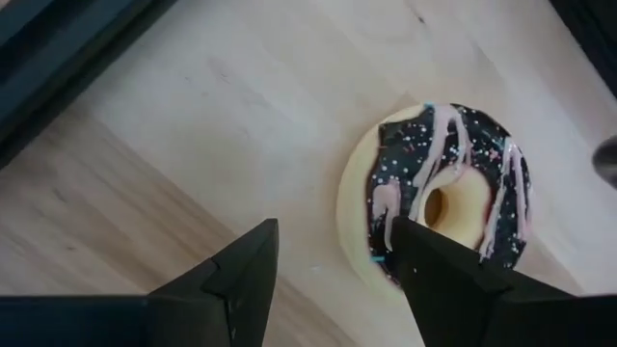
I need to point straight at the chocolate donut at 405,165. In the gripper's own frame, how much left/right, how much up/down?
24 millimeters to the right, 21 millimeters up
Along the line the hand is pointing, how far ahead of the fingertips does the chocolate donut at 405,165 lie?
11 millimeters
